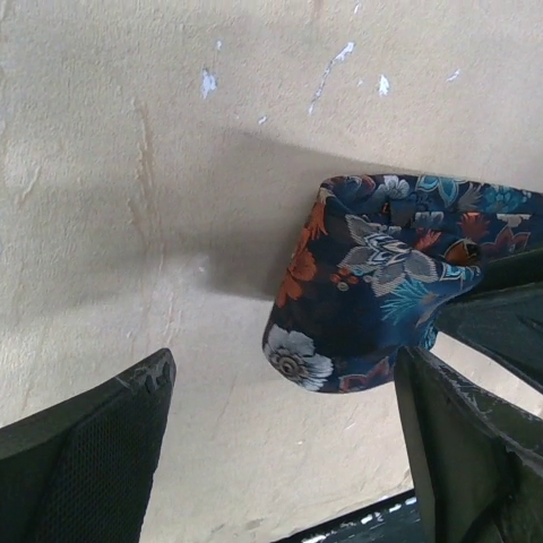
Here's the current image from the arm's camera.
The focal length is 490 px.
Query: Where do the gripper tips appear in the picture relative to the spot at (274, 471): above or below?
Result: above
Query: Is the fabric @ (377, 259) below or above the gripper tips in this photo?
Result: above
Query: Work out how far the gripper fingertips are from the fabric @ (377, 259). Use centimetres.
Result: about 4.3 centimetres
